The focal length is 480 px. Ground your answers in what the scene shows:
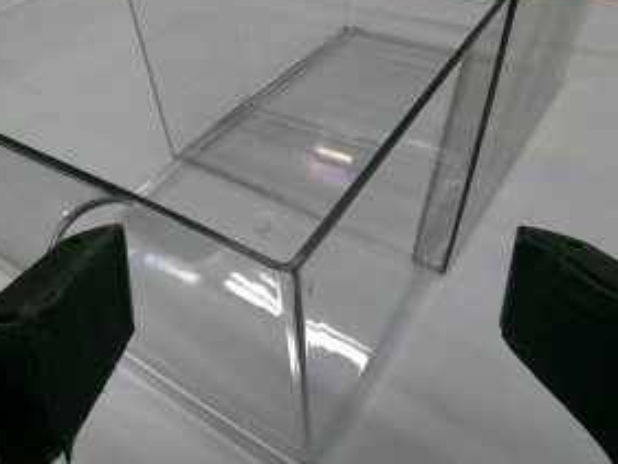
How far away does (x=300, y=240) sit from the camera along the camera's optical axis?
214mm

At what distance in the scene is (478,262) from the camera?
0.20m

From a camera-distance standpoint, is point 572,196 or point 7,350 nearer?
point 7,350

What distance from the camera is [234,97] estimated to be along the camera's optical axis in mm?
263

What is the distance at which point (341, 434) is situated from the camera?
155 mm

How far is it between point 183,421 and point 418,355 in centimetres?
8.5

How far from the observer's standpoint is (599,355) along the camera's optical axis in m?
0.08

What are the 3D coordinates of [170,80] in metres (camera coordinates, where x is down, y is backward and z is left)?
(-0.073, -0.227, 0.067)

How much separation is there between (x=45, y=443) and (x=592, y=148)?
275mm

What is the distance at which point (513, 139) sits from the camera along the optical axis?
21.6cm

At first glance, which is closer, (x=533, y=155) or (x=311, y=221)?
(x=311, y=221)

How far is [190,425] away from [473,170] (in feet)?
0.41

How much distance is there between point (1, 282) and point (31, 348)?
0.17 meters

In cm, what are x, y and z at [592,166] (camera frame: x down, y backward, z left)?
(-3.3, -24.6, -14.0)

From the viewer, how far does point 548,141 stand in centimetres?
26.0

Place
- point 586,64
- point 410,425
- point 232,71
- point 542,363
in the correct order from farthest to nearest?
point 586,64 → point 232,71 → point 410,425 → point 542,363

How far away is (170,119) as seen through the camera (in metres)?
0.24

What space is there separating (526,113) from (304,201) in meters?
0.11

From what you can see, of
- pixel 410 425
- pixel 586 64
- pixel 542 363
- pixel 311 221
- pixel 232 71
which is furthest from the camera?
pixel 586 64

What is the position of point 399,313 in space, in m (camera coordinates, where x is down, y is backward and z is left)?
(0.031, -0.185, -0.034)

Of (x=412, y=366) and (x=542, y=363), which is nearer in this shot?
(x=542, y=363)

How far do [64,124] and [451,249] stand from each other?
174 millimetres

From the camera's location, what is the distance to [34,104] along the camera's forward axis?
0.19 m
